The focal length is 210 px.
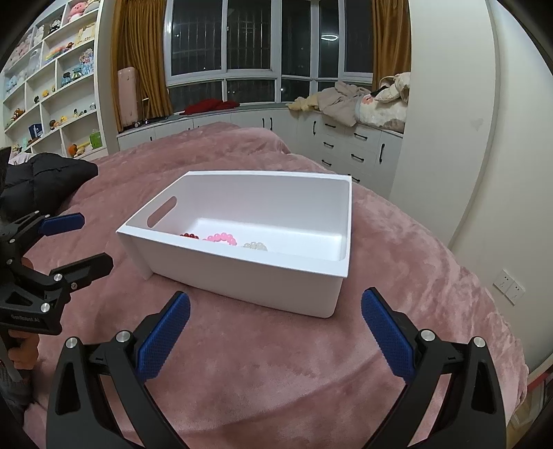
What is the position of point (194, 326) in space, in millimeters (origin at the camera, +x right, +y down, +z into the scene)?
(-95, 112, 213)

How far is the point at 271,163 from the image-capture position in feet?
1.910

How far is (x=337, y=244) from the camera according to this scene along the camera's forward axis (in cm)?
31.8

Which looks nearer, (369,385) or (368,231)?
(369,385)

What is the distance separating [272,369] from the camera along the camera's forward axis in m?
0.168

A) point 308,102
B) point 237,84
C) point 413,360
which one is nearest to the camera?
point 413,360

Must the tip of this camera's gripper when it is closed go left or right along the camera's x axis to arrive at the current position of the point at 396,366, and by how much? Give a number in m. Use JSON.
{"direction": "right", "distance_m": 0.045}

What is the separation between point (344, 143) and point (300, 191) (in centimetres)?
142.4

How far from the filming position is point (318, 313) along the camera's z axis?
208 mm

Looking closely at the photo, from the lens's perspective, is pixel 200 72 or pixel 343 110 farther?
pixel 200 72

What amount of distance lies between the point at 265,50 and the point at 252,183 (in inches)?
102.40

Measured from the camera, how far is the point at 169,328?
7.6 centimetres

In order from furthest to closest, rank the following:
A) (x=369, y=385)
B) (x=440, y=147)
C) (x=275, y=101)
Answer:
(x=275, y=101), (x=440, y=147), (x=369, y=385)

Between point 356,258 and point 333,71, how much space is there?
8.448 feet

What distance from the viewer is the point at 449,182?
59.6 cm

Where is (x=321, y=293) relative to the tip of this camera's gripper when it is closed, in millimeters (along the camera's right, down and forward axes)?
(39, 21, 53)

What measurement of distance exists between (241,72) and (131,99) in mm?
1258

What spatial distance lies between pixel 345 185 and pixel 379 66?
5.985 ft

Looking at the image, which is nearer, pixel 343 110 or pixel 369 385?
pixel 369 385

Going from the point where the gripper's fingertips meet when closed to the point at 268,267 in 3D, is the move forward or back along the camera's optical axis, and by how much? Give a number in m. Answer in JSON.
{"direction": "forward", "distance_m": 0.048}

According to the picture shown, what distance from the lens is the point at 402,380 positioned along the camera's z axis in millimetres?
137

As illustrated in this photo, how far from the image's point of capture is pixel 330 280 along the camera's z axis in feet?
0.546

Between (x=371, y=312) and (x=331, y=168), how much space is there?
1780 millimetres

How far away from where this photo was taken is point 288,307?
0.215 metres

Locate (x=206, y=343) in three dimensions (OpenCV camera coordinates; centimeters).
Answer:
(-7.5, 12.2, 19.4)

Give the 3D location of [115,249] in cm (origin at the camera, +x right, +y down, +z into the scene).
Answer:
(-29.5, 3.6, 30.6)

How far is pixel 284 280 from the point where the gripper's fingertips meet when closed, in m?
0.055
